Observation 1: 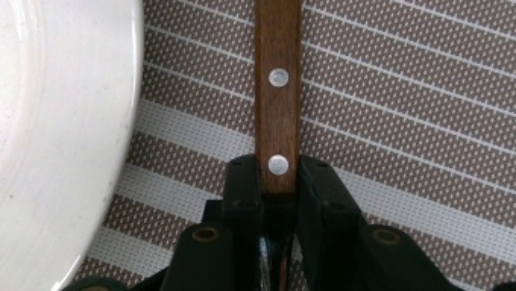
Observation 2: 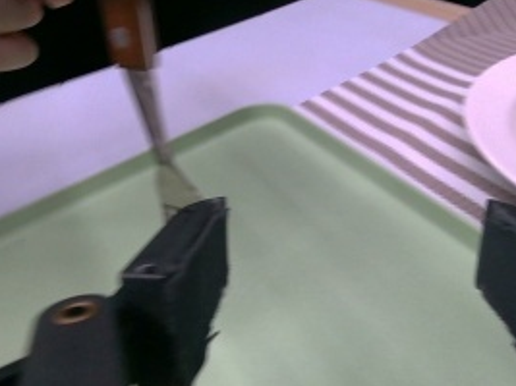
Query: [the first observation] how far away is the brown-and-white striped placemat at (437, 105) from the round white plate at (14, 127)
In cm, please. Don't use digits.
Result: Fourteen centimetres.
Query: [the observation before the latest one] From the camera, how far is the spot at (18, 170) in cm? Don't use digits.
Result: Nine centimetres.
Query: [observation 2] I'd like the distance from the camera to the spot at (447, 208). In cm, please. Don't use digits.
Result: Twenty-two centimetres.
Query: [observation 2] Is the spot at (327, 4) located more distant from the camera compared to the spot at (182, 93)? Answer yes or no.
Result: Yes.
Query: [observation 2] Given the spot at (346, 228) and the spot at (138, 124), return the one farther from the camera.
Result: The spot at (138, 124).
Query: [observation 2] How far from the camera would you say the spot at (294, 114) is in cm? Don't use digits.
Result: Thirty-three centimetres.
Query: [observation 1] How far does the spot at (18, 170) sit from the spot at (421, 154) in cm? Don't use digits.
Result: Thirteen centimetres.
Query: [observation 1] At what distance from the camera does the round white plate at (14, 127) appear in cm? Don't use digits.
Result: Ten centimetres.
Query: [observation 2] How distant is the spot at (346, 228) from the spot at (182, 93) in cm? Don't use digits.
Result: Twenty-four centimetres.
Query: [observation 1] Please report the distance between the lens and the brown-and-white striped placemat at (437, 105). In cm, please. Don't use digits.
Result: Twelve centimetres.
